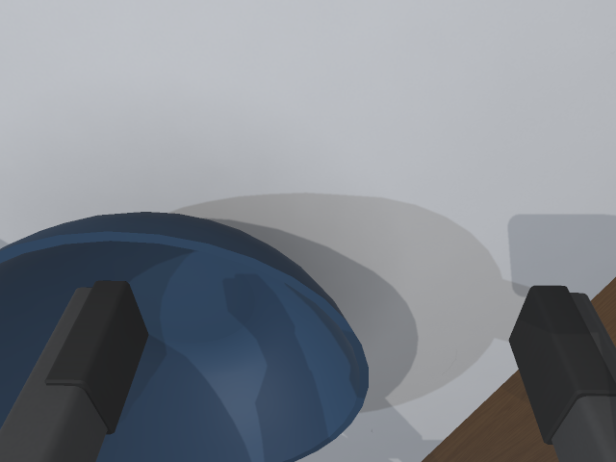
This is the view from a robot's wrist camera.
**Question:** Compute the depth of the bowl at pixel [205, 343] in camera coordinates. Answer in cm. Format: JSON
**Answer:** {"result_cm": 21.0}

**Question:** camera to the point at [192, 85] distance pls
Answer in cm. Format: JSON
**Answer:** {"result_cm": 13.9}

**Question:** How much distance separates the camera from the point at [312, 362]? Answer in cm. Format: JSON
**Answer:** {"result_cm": 19.1}

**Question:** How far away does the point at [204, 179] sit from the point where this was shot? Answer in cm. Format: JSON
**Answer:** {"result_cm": 16.0}

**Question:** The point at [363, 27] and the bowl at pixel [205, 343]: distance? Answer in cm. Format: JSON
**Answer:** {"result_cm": 14.5}

